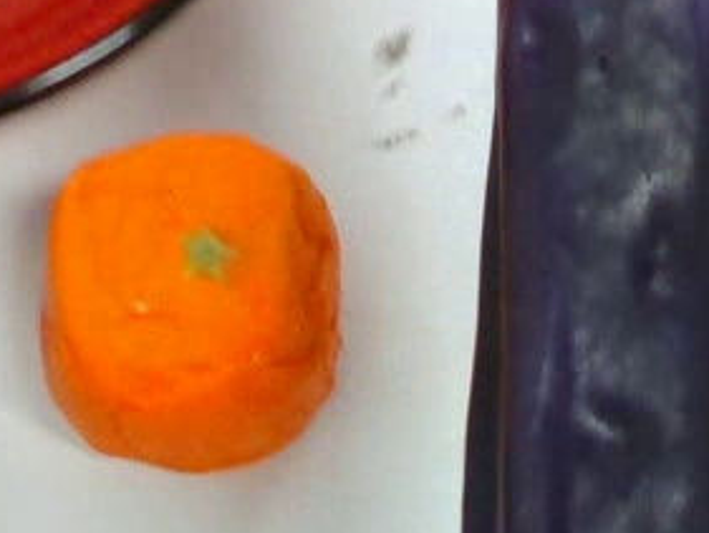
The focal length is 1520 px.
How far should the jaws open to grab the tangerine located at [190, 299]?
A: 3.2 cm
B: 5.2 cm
B
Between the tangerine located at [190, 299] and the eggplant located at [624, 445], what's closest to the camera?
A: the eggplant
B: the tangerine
A
